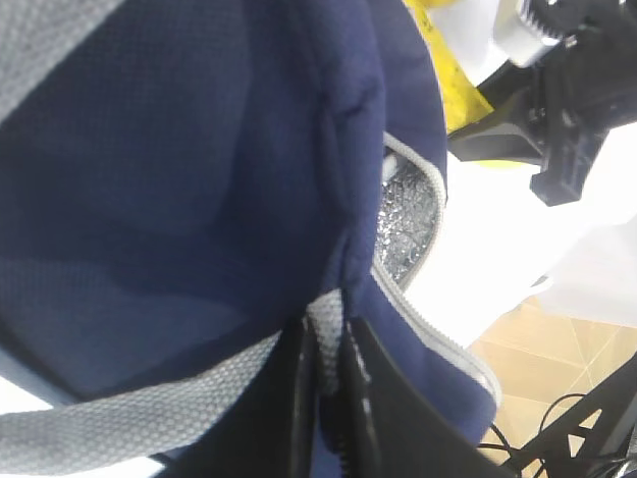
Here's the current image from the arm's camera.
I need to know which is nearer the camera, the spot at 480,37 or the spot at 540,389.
spot at 480,37

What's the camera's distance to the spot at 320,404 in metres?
0.11

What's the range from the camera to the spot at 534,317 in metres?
1.70

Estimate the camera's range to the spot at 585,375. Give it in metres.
1.86

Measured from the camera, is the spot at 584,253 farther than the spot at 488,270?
Yes

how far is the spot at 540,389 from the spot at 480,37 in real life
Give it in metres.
1.61

